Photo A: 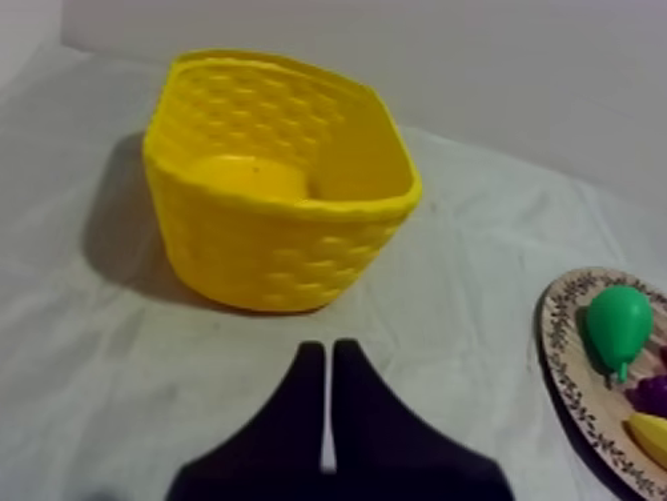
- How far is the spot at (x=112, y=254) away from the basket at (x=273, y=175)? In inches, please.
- 7.6 inches
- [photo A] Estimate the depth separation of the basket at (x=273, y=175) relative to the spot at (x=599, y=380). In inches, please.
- 3.8 inches
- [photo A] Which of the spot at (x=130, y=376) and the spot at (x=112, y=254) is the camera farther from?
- the spot at (x=112, y=254)
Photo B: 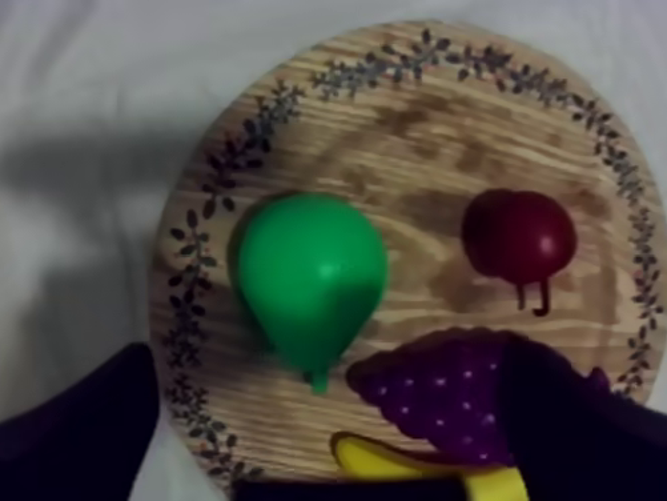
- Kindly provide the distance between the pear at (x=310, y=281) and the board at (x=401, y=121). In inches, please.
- 4.3 inches
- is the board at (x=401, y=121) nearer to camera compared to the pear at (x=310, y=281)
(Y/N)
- N
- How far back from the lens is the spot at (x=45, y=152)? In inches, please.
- 9.9 inches
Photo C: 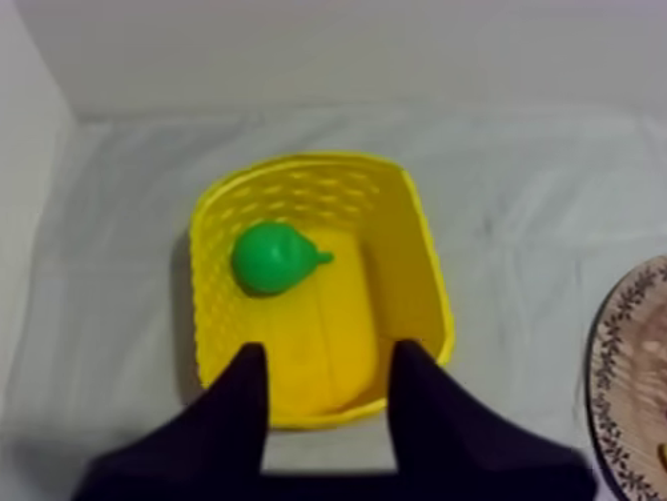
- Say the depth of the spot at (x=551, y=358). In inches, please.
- 18.5 inches
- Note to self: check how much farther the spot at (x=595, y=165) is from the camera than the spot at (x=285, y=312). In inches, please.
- 3.3 inches
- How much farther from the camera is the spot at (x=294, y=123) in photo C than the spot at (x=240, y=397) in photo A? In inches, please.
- 12.3 inches
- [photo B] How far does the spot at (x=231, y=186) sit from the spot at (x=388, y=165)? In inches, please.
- 3.3 inches
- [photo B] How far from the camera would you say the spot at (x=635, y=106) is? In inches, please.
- 11.8 inches
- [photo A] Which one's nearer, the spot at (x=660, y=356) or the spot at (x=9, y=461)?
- the spot at (x=9, y=461)
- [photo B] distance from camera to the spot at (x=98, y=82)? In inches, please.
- 10.0 inches
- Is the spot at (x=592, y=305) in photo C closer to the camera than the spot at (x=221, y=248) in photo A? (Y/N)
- N
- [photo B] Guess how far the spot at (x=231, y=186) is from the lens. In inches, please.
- 10.2 inches
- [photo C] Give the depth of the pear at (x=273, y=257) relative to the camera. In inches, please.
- 18.9 inches
